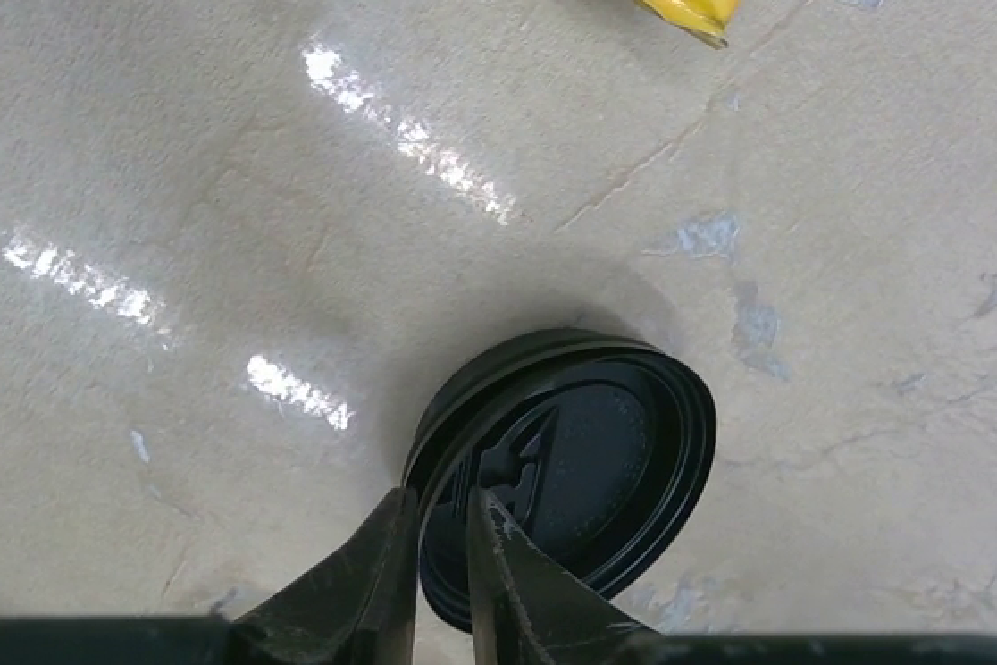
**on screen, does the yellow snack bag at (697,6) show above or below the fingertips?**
above

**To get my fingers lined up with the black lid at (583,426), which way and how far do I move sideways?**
right by 3.8 centimetres

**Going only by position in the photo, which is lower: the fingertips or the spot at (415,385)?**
the fingertips

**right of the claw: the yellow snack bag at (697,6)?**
yes

